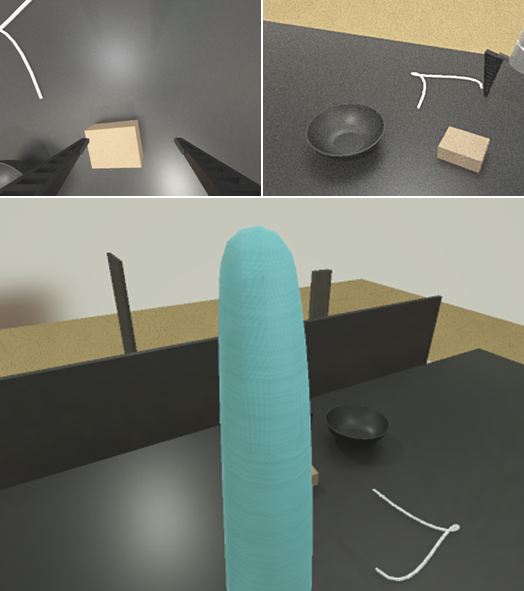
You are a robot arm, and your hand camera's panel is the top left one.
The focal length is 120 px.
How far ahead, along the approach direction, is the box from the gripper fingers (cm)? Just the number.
8.0
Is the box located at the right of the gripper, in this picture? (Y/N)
N
